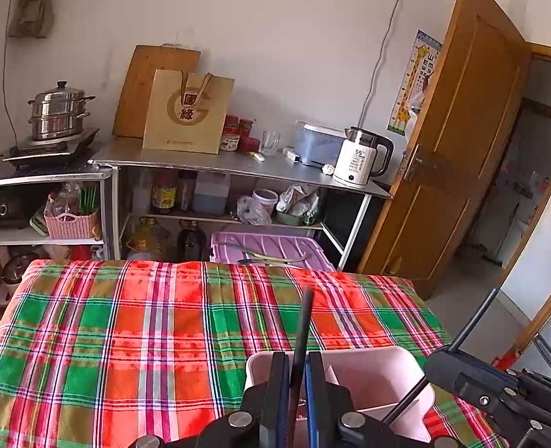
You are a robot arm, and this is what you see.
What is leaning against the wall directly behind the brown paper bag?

A wooden board.

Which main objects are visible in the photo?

The photo shows a plaid cloth, a pale pink container, a metal table, a paper bag, a wooden board, an electric kettle, a steamer pot and a wooden door.

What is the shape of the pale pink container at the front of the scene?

It is roughly rectangular with rounded corners.

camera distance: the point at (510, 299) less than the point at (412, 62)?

nope

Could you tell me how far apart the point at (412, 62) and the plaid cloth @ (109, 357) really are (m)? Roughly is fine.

1.9 m

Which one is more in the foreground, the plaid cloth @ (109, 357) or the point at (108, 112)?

the plaid cloth @ (109, 357)

